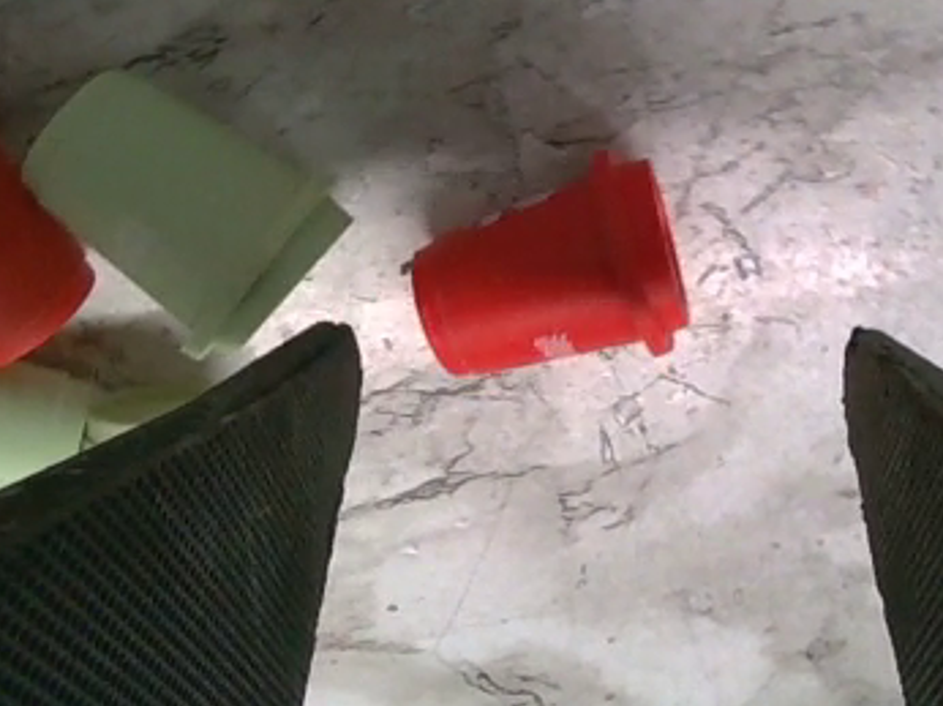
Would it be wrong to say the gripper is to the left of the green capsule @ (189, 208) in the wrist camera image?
yes
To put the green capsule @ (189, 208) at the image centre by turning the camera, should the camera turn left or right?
left
